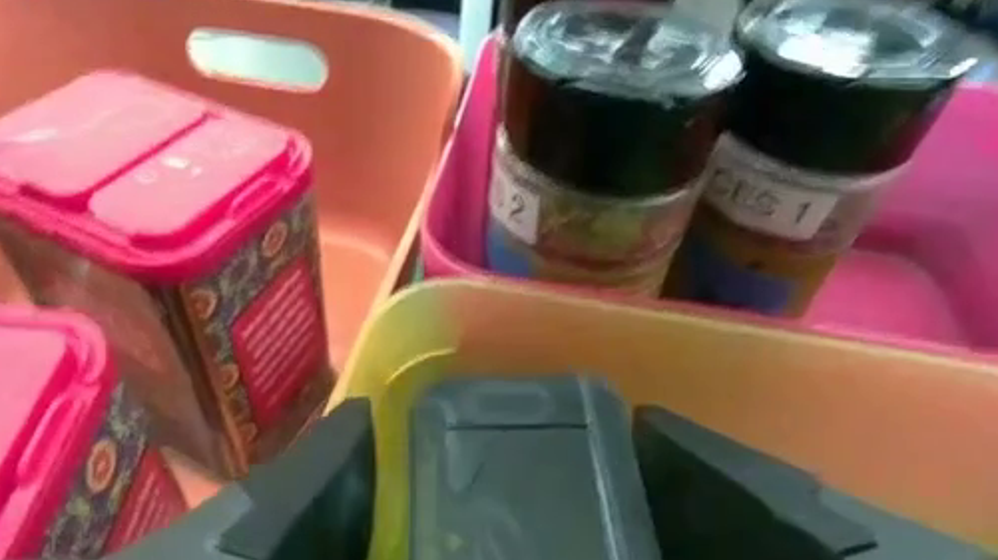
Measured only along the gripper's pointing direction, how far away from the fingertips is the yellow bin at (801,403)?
26 millimetres
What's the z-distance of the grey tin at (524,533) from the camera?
77 millimetres
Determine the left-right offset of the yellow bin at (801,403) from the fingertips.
64 millimetres right
